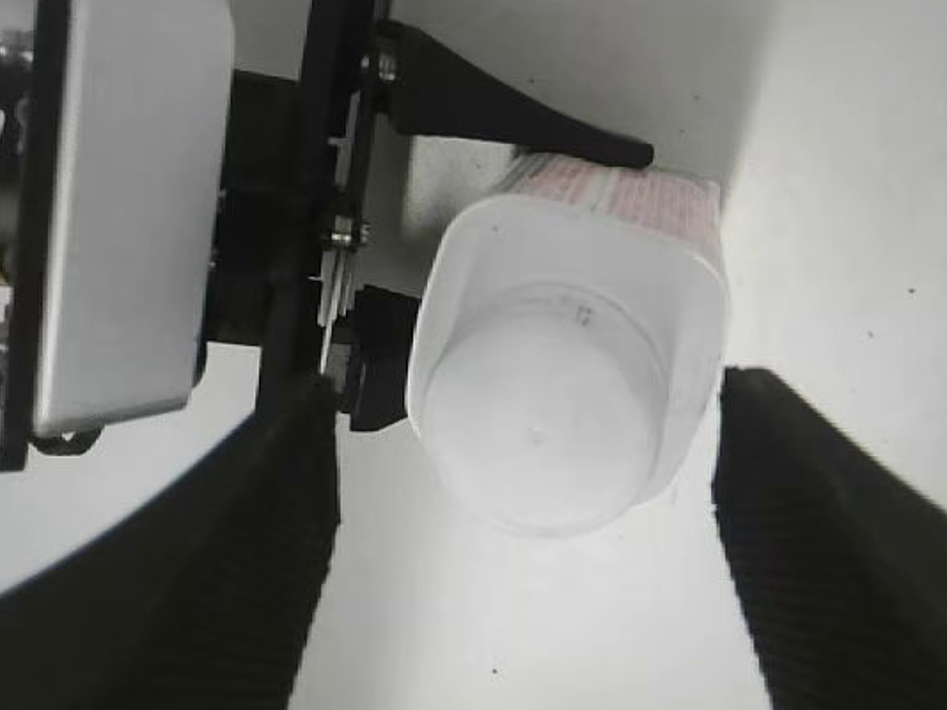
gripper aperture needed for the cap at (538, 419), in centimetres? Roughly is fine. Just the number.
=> 4
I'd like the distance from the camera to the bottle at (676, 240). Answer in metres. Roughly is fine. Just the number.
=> 0.16
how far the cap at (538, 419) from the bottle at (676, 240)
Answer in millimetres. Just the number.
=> 44
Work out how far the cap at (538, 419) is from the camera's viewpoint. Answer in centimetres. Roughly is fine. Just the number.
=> 13
